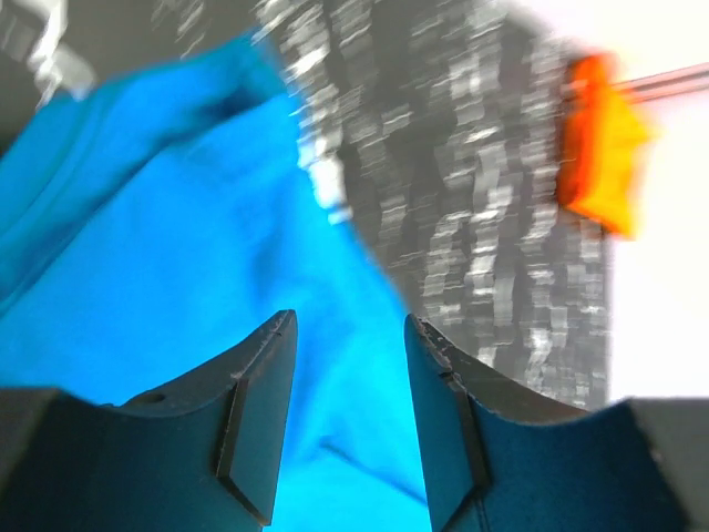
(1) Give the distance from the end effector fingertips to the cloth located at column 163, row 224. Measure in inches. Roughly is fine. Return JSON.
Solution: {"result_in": 4}
